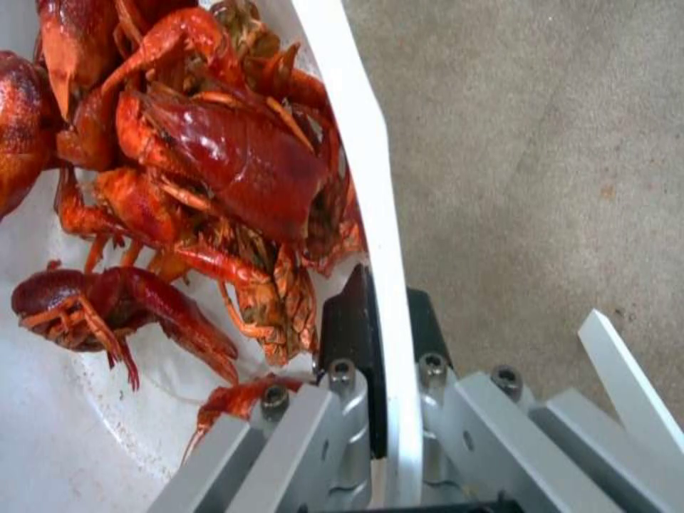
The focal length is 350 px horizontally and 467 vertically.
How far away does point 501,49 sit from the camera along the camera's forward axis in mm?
603

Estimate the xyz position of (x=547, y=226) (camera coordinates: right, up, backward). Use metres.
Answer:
(0.369, 0.042, -0.623)

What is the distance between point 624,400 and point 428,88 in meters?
0.48

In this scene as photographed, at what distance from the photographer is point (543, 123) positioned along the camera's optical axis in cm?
60.5

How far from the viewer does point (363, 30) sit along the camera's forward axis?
652 millimetres

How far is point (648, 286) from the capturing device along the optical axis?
0.60 m

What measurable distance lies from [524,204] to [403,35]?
0.32 m

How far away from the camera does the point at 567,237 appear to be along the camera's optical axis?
61.8 centimetres

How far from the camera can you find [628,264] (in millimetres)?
604

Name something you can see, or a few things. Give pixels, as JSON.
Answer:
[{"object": "white wall", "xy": [370, 179]}]

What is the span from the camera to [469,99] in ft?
2.05

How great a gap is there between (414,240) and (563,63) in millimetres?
335

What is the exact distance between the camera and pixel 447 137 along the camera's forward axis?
0.64m

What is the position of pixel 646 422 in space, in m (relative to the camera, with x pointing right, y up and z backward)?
(0.407, -0.165, -0.464)

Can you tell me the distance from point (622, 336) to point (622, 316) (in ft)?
0.09
